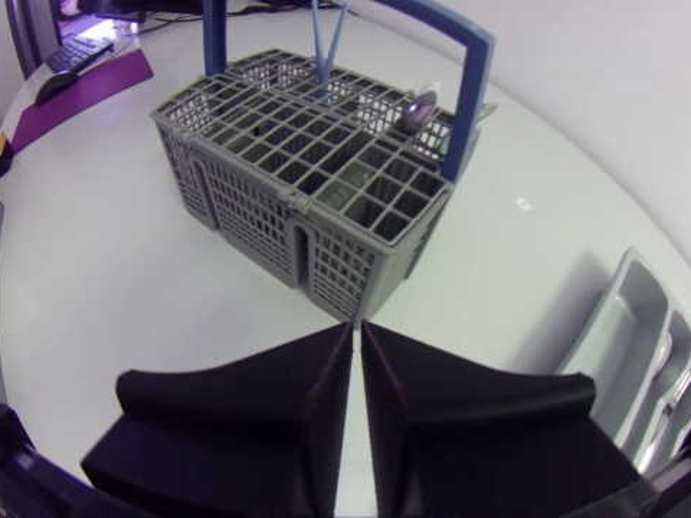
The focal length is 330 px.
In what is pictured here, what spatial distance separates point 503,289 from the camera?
0.938 feet

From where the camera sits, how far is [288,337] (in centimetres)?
24.6

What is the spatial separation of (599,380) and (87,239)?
1.791ft

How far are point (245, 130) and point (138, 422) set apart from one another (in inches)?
7.53

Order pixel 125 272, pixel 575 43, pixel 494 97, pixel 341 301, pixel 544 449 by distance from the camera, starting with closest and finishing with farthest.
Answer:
pixel 544 449 < pixel 341 301 < pixel 125 272 < pixel 575 43 < pixel 494 97

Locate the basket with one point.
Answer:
(318, 160)

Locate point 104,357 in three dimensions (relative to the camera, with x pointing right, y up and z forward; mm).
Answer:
(-206, -86, 214)

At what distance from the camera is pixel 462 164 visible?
17.3 cm

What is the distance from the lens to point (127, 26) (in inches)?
27.25

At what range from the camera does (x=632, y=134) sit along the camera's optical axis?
36.5 cm

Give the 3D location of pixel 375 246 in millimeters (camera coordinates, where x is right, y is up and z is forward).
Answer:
(14, 6, 156)

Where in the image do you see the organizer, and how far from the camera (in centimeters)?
(634, 338), 24.9 centimeters

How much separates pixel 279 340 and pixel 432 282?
0.14 m

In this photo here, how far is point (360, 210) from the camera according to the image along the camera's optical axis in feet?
0.57

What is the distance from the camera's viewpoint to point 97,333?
0.736 ft

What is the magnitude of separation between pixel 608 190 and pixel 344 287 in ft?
1.60

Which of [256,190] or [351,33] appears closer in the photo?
[256,190]

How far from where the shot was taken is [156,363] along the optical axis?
8.71 inches

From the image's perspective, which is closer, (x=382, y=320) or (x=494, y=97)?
(x=382, y=320)
